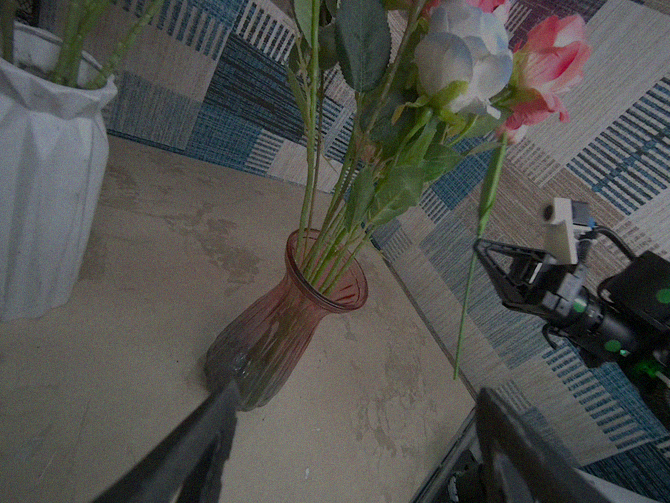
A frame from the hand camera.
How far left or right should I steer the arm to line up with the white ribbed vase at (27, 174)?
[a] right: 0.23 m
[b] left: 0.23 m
[b] left: 0.23 m
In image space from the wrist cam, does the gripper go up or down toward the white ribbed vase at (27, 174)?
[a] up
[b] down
[a] up
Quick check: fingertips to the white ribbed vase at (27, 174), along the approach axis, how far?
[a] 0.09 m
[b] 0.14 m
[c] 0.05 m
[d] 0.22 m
[b] 0.14 m
